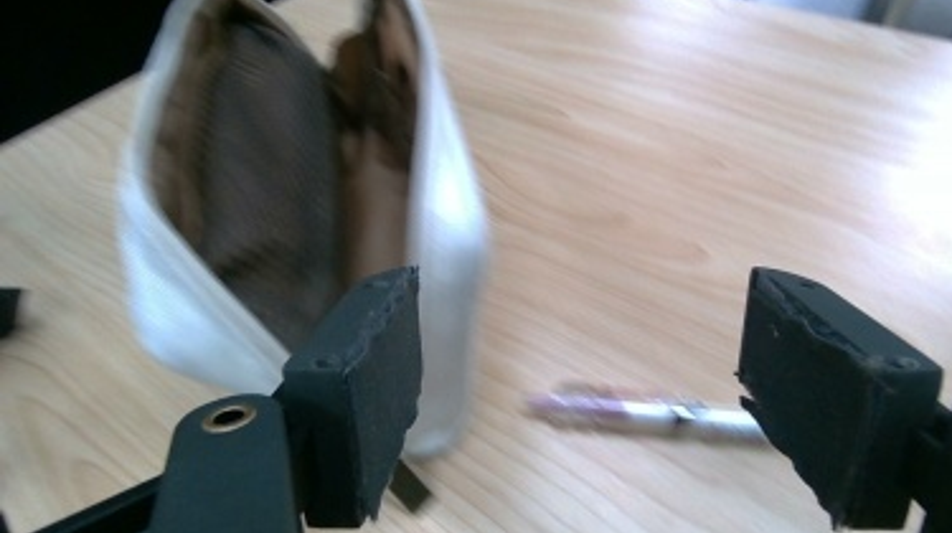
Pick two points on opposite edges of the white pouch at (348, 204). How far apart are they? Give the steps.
Real span ~ 9.0 cm
Endpoints: (123, 177), (486, 221)
Span in pixels = sqrt((486 - 123)**2 + (221 - 177)**2) = 366 px
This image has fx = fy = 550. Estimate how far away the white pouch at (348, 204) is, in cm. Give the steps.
Depth = focal length * real span / span in pixels = 550 * 9.0 / 366 = 13.5 cm
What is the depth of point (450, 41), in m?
0.400
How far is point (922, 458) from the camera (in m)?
0.068
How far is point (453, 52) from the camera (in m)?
0.389
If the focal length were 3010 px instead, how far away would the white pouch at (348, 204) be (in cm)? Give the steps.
Depth = focal length * real span / span in pixels = 3010 * 9.0 / 366 = 74.0 cm
